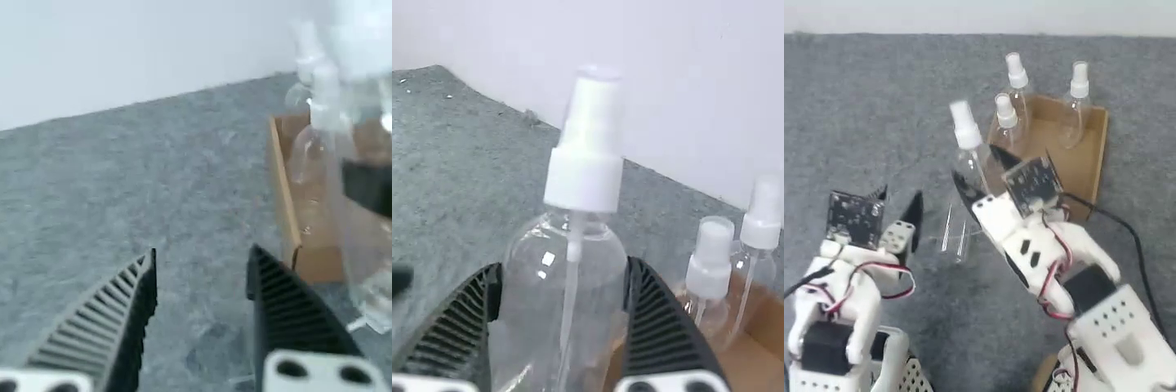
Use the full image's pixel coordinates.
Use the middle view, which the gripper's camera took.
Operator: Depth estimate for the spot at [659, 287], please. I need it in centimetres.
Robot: 11.0 cm.
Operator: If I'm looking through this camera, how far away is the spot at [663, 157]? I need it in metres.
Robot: 0.611 m.
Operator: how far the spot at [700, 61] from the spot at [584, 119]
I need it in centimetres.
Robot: 45.9 cm.
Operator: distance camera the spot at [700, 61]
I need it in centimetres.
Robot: 51.1 cm.
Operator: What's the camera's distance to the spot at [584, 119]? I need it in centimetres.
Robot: 11.0 cm.
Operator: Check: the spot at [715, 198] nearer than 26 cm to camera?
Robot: No.
